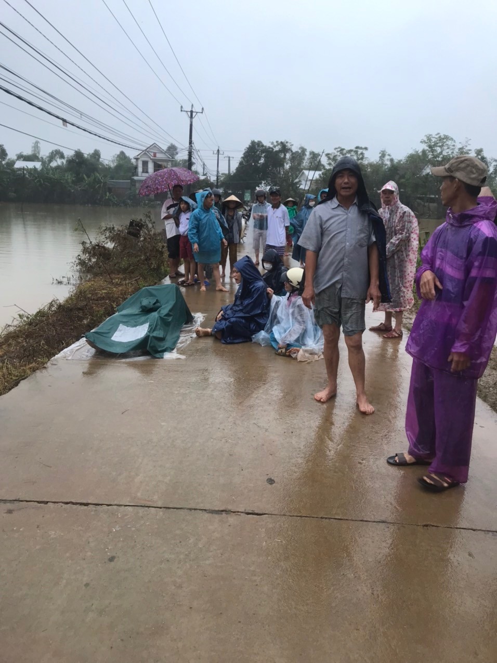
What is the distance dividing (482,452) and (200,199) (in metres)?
5.49

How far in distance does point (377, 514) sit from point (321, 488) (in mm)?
315

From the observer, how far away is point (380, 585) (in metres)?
1.80

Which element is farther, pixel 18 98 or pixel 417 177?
pixel 417 177

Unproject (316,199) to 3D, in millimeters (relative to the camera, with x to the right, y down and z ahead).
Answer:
(1357, -2647, 9117)

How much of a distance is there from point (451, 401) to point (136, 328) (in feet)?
10.5

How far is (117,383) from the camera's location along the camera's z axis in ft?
12.0

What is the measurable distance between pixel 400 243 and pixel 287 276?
1269 mm

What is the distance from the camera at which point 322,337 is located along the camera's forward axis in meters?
4.67

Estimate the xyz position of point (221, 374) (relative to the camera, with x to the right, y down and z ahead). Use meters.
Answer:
(-0.24, 0.37, 3.93)

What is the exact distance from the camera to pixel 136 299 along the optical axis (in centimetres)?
528

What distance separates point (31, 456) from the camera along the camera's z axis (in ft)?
8.50

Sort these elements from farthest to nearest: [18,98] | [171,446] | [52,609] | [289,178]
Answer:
[289,178] > [18,98] > [171,446] > [52,609]

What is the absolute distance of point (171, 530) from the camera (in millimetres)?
2049

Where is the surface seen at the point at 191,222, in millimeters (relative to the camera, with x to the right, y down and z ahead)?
(-861, -1656, 6895)

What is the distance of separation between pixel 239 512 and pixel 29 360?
3273 millimetres

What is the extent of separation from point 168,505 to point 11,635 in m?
0.81

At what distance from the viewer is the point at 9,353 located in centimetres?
496

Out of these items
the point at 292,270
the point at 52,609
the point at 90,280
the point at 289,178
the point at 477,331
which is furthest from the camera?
the point at 289,178

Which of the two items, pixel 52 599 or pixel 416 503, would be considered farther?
pixel 416 503

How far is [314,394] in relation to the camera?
3562 millimetres

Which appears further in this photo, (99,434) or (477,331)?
(99,434)

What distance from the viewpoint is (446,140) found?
49.3 metres
